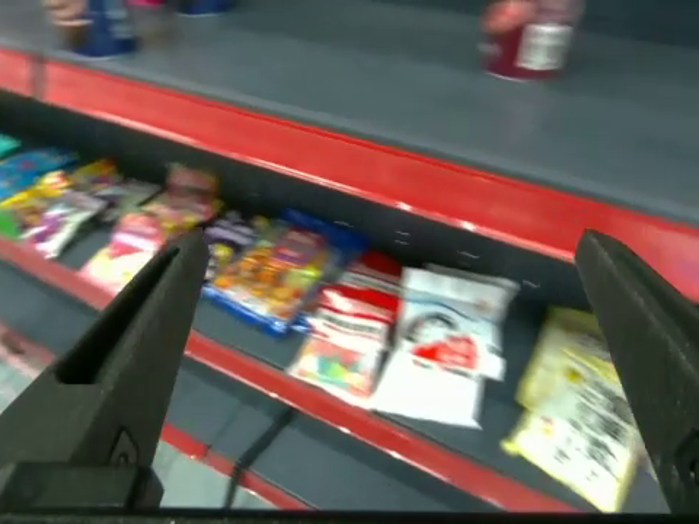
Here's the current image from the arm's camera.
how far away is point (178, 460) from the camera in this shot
approximately 1119 mm

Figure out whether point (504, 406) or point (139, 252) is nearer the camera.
point (504, 406)

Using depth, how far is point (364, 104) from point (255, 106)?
approximately 87 mm

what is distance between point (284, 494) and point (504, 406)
approximately 549 mm

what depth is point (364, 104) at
approximately 381 mm

